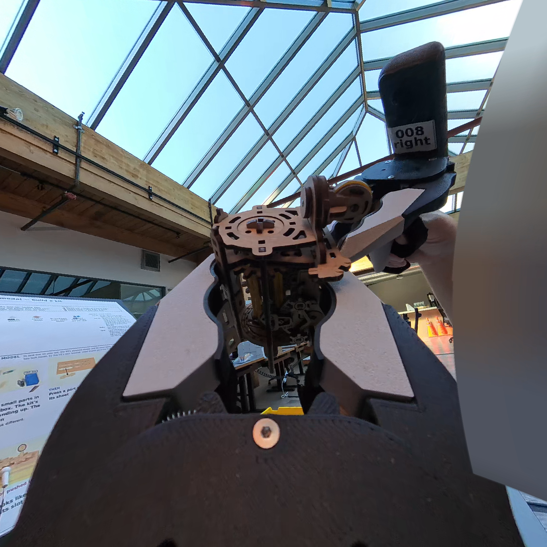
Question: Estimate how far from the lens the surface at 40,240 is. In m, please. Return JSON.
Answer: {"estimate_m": 3.310}

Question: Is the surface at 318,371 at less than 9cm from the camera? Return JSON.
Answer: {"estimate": true}

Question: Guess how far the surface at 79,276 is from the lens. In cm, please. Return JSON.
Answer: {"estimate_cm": 362.9}

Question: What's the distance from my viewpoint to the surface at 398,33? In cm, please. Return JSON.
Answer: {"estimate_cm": 407.0}

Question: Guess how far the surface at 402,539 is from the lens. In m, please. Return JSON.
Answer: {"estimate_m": 0.037}

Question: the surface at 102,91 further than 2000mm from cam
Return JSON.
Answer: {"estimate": true}

